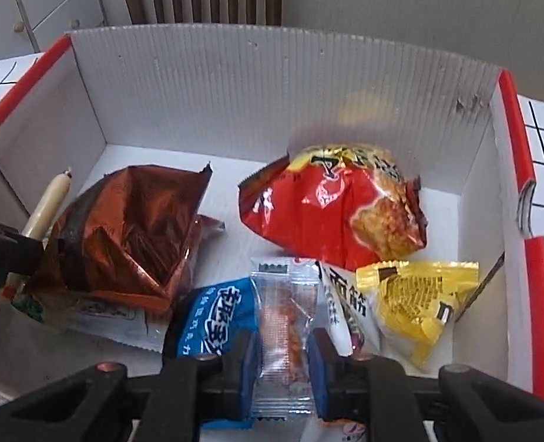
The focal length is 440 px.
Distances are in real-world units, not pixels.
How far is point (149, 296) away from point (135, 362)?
61 millimetres

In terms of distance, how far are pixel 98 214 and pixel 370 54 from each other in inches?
6.44

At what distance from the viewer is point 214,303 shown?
193mm

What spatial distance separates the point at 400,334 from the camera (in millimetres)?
185

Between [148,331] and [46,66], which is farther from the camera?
[46,66]

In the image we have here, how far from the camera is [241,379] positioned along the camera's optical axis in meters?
0.094

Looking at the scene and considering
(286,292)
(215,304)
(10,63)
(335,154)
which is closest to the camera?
(286,292)

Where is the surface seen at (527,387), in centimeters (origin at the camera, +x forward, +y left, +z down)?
(11.6, -8.2, 5.3)

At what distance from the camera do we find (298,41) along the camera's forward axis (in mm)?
232

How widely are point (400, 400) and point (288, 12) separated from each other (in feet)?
3.511

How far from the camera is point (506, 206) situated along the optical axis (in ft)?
0.561

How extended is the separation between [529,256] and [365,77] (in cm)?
14.1

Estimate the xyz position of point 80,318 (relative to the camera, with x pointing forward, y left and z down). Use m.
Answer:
(0.214, 0.102, 0.051)

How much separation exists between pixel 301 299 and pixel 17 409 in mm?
107

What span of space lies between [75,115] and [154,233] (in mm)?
141

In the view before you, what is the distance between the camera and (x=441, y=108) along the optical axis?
23.7 cm

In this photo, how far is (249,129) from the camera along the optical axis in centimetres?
28.8

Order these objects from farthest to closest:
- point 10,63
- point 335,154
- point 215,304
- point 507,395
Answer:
1. point 10,63
2. point 335,154
3. point 215,304
4. point 507,395

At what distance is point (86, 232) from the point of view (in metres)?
0.184

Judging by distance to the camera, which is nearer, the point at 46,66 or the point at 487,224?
the point at 487,224

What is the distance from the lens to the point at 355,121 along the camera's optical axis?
26.1 centimetres

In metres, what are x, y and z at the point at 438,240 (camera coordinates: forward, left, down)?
(0.264, -0.106, 0.012)

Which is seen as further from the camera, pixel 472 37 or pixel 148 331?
pixel 472 37
